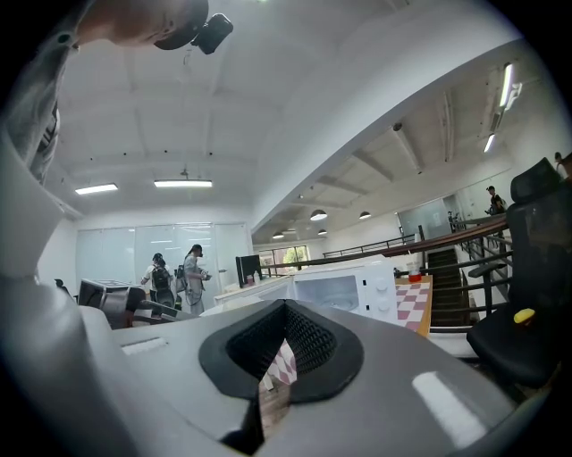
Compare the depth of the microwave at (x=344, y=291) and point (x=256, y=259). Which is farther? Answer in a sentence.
That would be point (x=256, y=259).
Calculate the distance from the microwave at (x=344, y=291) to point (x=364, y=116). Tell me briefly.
Approximately 1.70 m.
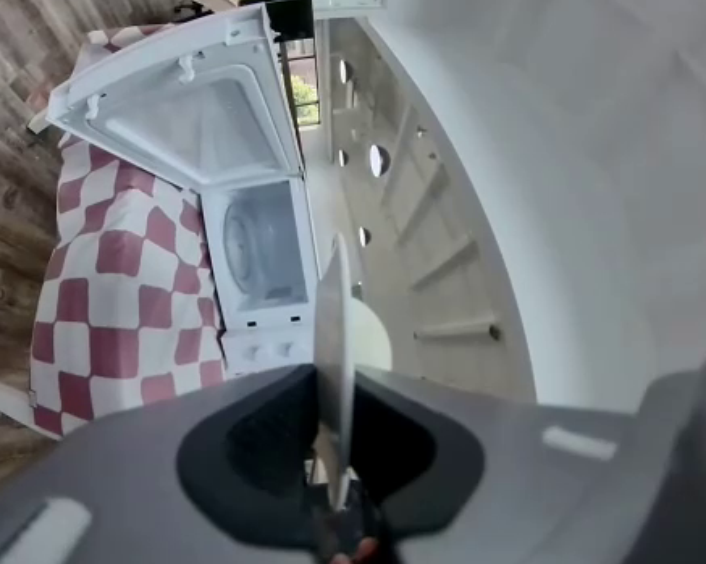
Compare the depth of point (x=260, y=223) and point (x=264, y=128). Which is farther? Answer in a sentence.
That would be point (x=260, y=223).
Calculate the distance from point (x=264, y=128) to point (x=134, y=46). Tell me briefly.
Approximately 0.19 m.
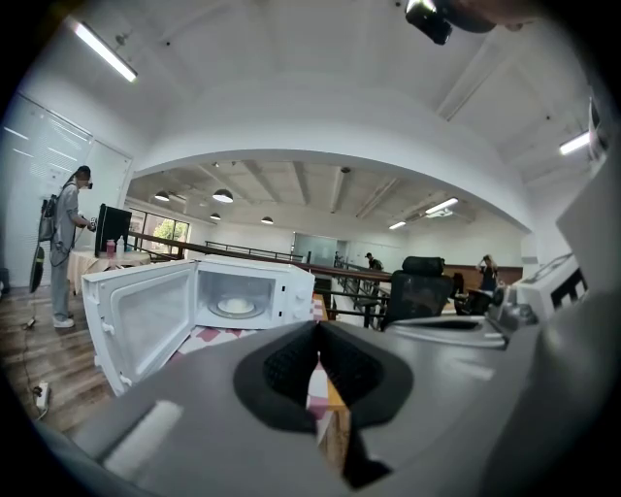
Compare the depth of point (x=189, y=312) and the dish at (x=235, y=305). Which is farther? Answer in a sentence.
That would be the dish at (x=235, y=305).
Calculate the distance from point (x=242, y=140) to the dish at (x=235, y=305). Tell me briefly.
Approximately 1.89 m.
